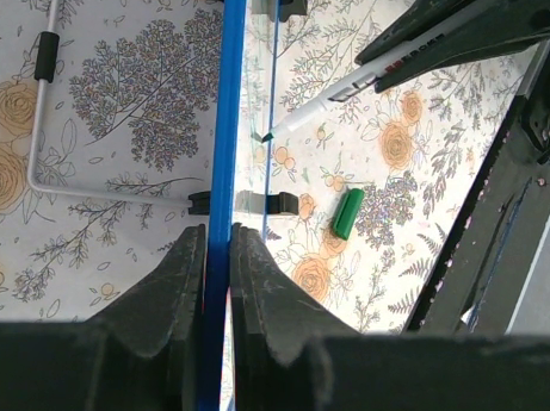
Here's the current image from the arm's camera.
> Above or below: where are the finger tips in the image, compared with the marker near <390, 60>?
below
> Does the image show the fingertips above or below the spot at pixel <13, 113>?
below
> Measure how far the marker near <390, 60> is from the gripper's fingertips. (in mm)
136 mm
